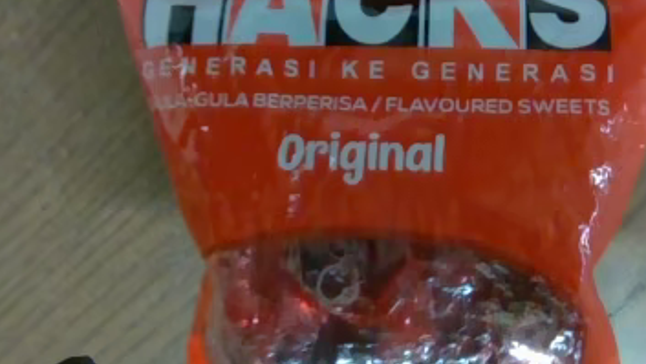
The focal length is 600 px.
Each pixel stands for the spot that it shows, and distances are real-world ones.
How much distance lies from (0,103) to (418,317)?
11.7 cm

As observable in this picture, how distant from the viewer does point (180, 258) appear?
5.93 inches

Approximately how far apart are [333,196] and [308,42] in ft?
0.090

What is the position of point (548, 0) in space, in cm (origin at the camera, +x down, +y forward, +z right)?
(-3.2, 10.1, 4.0)

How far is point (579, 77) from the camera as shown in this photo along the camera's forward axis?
99 millimetres

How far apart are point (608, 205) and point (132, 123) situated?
0.109 metres

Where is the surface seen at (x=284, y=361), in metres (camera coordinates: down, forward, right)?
(0.033, 0.111, -0.007)

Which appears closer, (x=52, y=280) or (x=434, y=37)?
(x=434, y=37)

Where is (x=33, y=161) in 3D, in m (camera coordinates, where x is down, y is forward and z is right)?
(-0.005, 0.155, -0.071)

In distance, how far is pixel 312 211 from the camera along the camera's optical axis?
10.4 centimetres

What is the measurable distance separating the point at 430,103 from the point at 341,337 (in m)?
0.045

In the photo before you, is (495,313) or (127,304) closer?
(495,313)

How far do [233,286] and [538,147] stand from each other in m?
0.060

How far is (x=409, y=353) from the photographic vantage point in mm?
105

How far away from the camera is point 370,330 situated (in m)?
0.106

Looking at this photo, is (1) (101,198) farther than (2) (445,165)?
Yes

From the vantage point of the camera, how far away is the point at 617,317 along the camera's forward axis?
131mm

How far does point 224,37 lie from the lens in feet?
0.351

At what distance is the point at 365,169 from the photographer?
0.335ft

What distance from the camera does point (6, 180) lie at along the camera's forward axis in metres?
0.157

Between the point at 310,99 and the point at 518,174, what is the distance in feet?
0.126
